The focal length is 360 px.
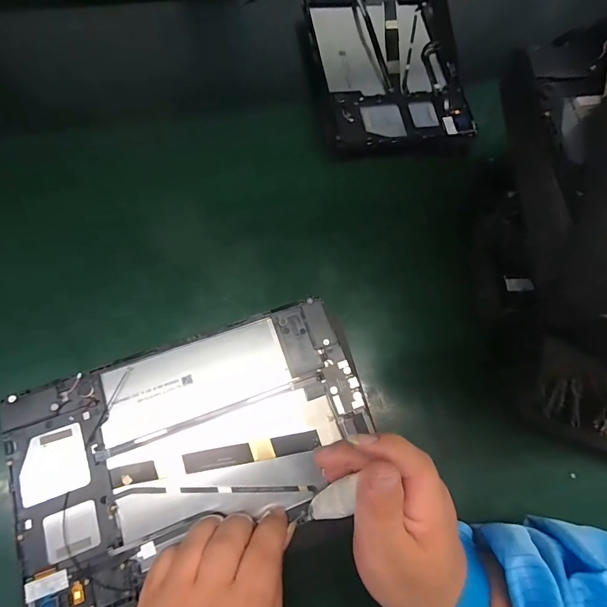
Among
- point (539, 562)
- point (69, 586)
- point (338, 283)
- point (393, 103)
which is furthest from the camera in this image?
point (393, 103)

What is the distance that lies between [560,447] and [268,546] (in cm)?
23.9

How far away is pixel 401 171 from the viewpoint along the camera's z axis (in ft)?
1.126

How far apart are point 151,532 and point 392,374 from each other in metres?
0.206

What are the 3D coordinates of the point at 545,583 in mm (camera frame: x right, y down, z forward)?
(126, 146, 182)

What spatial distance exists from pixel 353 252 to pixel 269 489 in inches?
8.21

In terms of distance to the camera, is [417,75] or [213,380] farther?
[417,75]

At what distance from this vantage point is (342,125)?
1.175ft

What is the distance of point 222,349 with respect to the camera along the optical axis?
10.85 inches

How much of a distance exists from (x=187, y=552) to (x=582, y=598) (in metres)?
0.216

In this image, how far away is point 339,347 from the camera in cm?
27.8

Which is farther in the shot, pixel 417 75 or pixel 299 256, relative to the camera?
pixel 417 75

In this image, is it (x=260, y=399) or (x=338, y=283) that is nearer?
(x=260, y=399)

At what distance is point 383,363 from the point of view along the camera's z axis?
0.303 meters

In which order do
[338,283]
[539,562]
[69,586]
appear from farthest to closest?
[338,283], [69,586], [539,562]

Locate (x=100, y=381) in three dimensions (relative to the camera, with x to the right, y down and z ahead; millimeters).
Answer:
(-147, 57, 260)

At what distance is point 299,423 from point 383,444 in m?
0.088

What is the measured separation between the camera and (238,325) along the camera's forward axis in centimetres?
28.1

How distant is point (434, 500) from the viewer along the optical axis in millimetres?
182

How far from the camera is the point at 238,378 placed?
270 millimetres

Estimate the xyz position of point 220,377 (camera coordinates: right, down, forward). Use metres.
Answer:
(-0.062, 0.056, 0.269)

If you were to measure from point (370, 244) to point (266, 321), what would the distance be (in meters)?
0.124

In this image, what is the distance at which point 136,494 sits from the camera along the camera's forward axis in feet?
0.783
